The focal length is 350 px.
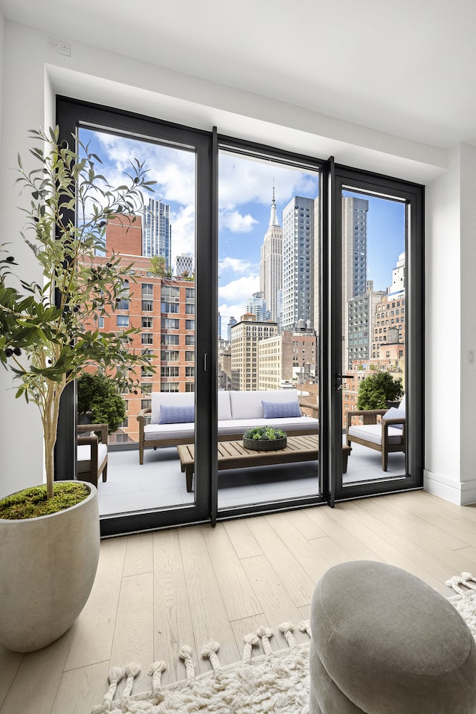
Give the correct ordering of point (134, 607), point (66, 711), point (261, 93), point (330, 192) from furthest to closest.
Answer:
point (330, 192) → point (261, 93) → point (134, 607) → point (66, 711)

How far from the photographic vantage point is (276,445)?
284 centimetres

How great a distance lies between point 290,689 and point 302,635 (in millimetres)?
257

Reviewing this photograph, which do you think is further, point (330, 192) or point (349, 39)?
point (330, 192)

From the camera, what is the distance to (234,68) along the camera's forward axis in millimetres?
2172

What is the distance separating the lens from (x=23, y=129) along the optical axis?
1.90 meters

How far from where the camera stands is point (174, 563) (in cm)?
198

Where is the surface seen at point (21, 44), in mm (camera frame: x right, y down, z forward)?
(-1166, -1681, 1898)

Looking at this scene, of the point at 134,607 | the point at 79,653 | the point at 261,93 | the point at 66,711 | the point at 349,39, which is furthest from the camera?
the point at 261,93

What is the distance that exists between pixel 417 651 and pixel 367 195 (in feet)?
10.4

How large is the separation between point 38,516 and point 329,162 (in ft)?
9.89

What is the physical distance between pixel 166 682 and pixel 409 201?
12.2ft

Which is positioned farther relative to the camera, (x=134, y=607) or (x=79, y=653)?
(x=134, y=607)

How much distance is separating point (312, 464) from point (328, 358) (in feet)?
2.92

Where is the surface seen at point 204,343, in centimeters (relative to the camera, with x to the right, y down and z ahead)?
(-24, -10, 251)

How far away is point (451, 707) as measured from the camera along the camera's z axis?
0.78 meters

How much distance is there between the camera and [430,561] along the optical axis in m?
2.00

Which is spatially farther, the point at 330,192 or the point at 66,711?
the point at 330,192

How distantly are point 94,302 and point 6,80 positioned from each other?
4.46 feet

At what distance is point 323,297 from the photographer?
2.88 m

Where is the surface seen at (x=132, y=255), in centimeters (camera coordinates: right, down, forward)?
(-71, -68, 237)

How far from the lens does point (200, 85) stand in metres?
2.24

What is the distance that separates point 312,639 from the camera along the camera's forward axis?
3.38 feet
